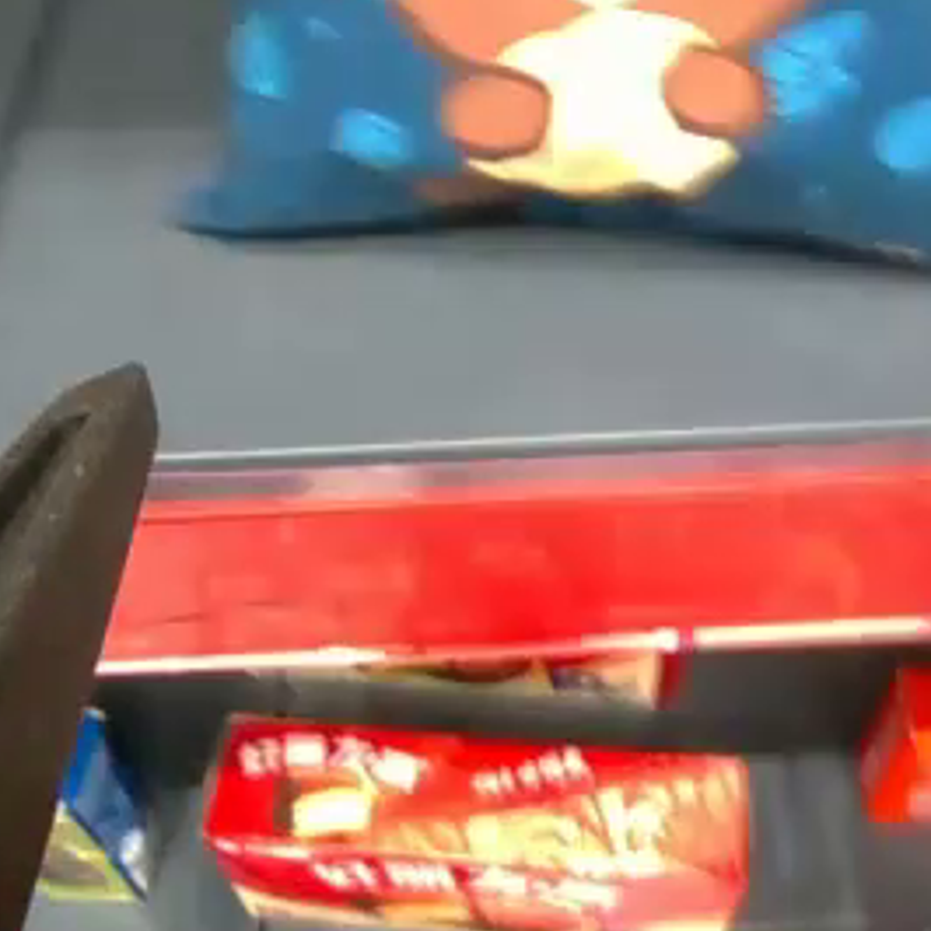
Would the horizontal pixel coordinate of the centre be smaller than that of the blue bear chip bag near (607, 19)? yes
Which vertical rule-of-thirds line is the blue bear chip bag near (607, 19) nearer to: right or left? right
